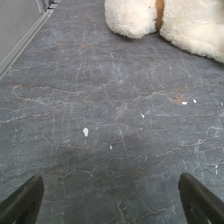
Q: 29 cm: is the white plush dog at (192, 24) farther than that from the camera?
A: no
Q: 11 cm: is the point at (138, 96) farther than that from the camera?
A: yes
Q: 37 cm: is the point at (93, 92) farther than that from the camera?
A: no
